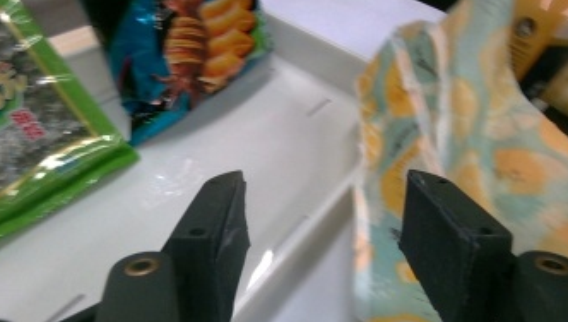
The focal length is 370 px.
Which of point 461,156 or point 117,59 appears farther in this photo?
point 117,59

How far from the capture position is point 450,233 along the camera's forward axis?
0.077 m

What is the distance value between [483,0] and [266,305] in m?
0.196

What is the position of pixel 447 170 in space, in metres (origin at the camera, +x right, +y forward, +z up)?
(0.080, 0.181, -0.005)

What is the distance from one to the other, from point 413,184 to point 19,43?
234mm

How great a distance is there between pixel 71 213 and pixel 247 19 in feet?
0.572

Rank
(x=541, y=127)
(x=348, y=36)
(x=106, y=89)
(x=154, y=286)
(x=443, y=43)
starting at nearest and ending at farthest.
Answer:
(x=154, y=286)
(x=541, y=127)
(x=443, y=43)
(x=106, y=89)
(x=348, y=36)

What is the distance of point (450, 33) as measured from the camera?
0.665 ft

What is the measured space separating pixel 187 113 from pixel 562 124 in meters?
0.269

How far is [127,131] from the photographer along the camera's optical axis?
265 millimetres

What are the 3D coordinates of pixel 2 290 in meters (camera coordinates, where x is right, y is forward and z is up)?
(-0.137, 0.179, -0.063)

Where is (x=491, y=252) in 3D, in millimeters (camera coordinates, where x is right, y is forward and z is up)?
(40, 71, -18)

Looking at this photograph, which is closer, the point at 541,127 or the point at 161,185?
the point at 541,127

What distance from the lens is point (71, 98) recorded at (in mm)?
226

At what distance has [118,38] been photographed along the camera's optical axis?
22.4 centimetres

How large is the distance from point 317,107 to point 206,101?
0.091 m

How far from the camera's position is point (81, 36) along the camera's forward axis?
371 mm

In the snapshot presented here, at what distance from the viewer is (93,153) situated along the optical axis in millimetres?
221

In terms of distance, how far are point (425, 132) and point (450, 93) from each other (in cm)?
2.3

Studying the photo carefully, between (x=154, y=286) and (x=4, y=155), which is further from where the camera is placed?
(x=4, y=155)

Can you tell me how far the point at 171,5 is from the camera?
0.736 ft

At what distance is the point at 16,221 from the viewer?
0.638 feet

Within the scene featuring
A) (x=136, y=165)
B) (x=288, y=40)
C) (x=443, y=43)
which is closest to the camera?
(x=443, y=43)
